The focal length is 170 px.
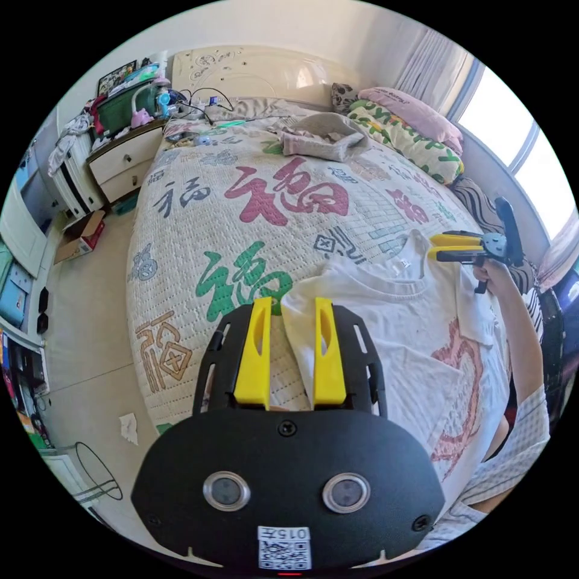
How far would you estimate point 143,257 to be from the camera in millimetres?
186

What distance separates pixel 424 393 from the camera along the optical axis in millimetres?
155

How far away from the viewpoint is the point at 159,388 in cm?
12.6

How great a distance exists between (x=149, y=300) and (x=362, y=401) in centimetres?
23.3

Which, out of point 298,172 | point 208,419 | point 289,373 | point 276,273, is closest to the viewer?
point 208,419

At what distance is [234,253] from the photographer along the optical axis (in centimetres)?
20.0

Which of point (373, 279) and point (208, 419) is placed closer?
point (208, 419)

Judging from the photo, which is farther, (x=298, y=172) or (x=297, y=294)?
(x=298, y=172)

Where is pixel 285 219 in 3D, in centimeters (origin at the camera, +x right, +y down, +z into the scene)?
(-1.0, -11.2, 23.6)

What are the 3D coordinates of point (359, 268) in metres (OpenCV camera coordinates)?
(0.080, -0.031, 0.192)

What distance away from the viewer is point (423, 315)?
199mm

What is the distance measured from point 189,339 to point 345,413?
6.29 inches

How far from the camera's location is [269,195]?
25.9 cm

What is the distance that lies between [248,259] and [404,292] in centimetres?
21.5

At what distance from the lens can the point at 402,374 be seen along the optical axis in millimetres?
161

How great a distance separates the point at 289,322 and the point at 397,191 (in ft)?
1.533

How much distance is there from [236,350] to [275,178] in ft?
1.074

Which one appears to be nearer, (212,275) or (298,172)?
(212,275)

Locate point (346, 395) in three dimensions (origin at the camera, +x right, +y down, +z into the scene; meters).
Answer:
(0.022, 0.042, 0.061)

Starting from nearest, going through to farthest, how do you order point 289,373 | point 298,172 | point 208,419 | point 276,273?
point 208,419, point 289,373, point 276,273, point 298,172

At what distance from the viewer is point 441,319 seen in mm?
204

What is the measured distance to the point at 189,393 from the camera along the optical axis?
0.128 m
